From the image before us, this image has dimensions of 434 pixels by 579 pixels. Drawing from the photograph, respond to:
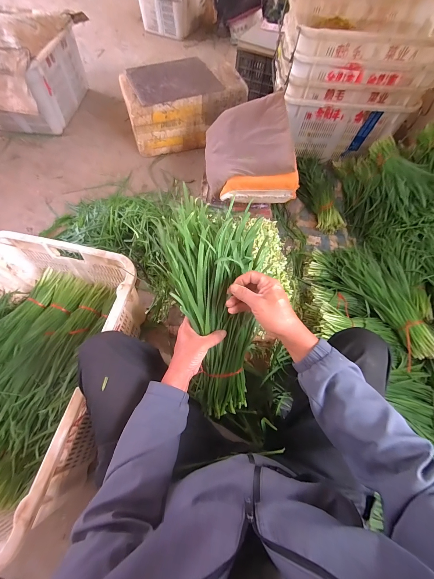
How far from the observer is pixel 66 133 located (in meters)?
1.608

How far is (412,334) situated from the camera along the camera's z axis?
33.28 inches

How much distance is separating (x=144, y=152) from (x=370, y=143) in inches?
48.61

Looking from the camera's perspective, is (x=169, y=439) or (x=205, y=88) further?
(x=205, y=88)

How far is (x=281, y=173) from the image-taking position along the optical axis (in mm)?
952

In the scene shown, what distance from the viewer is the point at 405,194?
1.021 m

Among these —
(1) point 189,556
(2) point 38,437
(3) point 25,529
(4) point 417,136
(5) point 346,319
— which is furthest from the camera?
(4) point 417,136

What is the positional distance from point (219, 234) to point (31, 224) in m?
1.249

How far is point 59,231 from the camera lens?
1.198 metres

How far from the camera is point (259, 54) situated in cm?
152.1

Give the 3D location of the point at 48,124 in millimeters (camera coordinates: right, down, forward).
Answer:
(-1024, -1002, 1476)

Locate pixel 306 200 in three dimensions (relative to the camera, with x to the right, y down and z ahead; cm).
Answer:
(46.9, -46.5, 127.2)

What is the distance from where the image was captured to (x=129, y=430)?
1.408 feet

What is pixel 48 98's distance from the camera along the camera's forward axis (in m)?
1.405

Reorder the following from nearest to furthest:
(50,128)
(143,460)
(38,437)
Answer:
(143,460)
(38,437)
(50,128)

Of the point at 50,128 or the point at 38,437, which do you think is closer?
the point at 38,437

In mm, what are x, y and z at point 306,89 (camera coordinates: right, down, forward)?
(397, -889, 1078)

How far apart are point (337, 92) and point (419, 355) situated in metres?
1.142

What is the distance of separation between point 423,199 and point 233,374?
108.2cm

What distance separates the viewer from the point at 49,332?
0.744 meters

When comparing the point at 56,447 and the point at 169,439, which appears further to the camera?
the point at 56,447

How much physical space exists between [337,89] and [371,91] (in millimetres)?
147

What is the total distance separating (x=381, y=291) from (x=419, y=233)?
29.4cm
